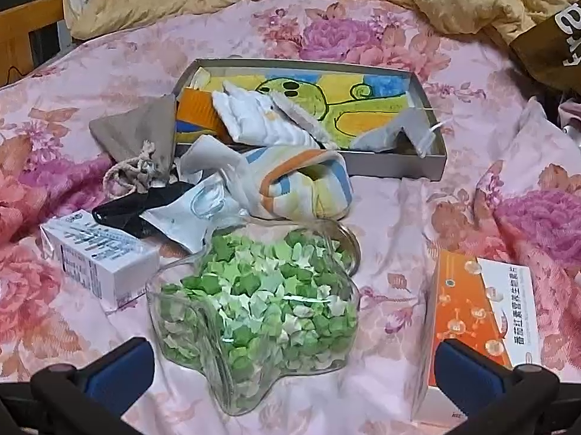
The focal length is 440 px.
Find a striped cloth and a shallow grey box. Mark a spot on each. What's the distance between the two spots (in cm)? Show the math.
Striped cloth: at (277, 182), depth ≈ 40.3 cm
Shallow grey box: at (408, 163), depth ≈ 48.1 cm
Difference across the image ≈ 14.8 cm
Depth difference = 48.1 - 40.3 = 7.8 cm
Total distance = √(difference across the image² + depth difference²) = √(14.8² + 7.8²) = 16.7 cm
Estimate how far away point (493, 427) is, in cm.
6.5
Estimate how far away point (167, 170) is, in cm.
43.0
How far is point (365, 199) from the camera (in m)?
0.452
